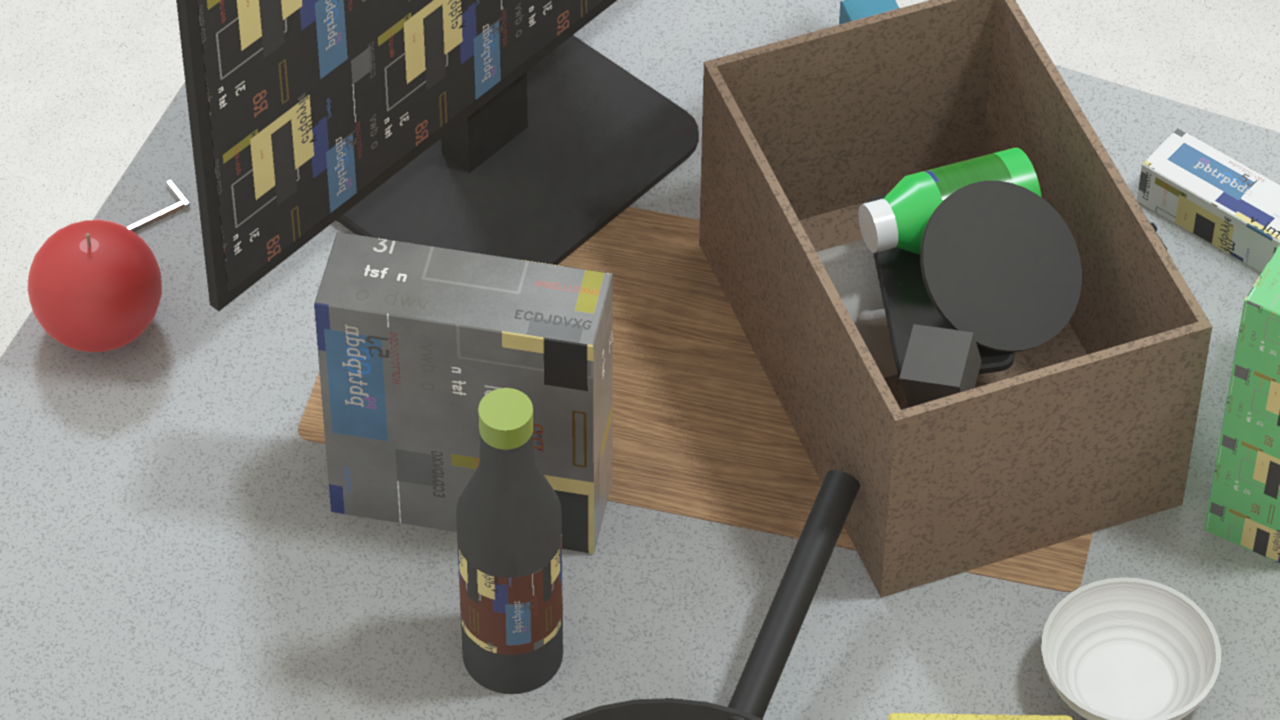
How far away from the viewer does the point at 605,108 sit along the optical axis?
2.83 m

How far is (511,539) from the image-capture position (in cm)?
243.0

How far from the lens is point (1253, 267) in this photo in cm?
275.4

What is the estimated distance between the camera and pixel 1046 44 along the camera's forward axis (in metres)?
3.97

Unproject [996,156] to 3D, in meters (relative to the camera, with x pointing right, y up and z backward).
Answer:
(0.215, 0.123, -2.598)

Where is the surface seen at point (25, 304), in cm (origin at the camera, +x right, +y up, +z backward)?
(-53.7, 4.8, -376.3)

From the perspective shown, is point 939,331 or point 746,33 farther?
point 746,33

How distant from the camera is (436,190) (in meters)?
2.78

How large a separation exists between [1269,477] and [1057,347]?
20.5 cm

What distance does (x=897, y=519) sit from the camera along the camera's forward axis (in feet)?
8.30

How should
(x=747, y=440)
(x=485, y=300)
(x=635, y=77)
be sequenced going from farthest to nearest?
(x=635, y=77), (x=747, y=440), (x=485, y=300)

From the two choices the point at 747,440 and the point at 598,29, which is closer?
the point at 747,440

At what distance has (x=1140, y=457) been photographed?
2576 millimetres

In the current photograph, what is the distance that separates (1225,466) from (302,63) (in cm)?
59.8

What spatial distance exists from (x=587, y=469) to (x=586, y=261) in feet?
0.81

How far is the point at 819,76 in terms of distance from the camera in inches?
105.28

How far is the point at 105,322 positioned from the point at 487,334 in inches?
12.22
